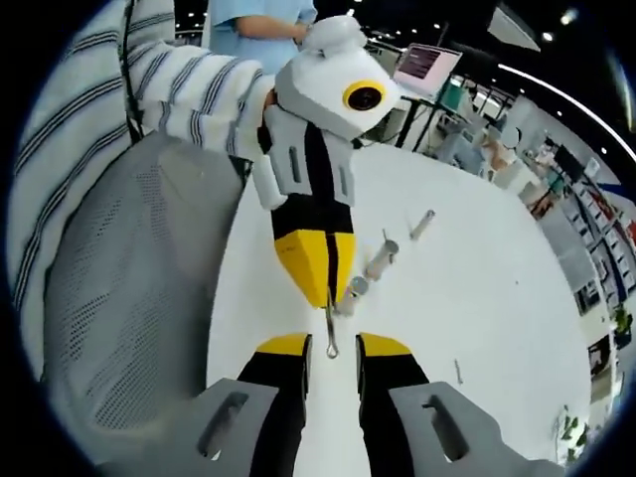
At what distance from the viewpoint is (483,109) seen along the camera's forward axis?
128.52 inches

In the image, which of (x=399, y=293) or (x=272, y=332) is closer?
(x=272, y=332)

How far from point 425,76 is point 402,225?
0.652m

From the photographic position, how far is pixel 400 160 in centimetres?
53.2

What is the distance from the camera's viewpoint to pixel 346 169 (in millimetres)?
154

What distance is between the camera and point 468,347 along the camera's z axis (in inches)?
9.03

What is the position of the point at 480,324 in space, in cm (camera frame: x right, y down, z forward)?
(24.6, 13.3, 25.6)

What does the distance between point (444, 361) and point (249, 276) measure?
0.903 feet

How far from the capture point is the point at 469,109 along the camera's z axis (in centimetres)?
208.5

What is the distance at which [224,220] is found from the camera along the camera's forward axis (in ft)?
0.959

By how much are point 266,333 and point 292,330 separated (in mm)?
29

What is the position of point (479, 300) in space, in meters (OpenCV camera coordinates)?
(0.261, 0.101, 0.286)

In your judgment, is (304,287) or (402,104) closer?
(304,287)

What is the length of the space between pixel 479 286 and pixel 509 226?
1.255 feet

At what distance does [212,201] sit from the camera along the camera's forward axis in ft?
0.883

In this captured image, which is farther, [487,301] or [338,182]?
[487,301]

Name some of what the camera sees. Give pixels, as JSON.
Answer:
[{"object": "thin bright wire cotter pin", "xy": [331, 324]}]

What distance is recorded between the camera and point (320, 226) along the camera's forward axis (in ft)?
0.411
